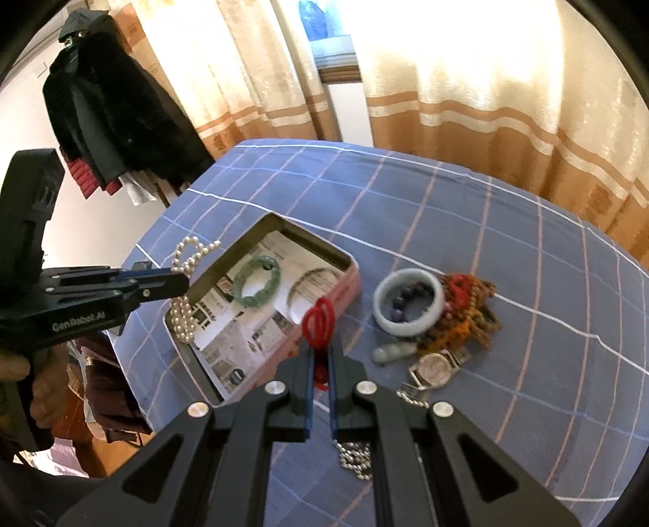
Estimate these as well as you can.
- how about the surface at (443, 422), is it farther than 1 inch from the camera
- yes
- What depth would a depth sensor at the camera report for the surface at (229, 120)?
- about 36.5 inches
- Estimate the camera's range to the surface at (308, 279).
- about 11.5 inches
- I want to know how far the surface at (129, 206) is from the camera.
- about 42.2 inches
